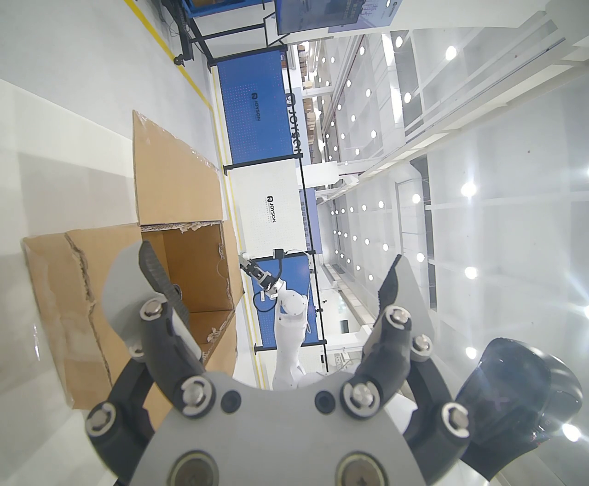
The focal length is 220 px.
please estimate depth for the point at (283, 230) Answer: approximately 3.20 m
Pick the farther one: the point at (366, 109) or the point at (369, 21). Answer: the point at (366, 109)
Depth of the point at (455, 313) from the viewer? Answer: approximately 4.47 m
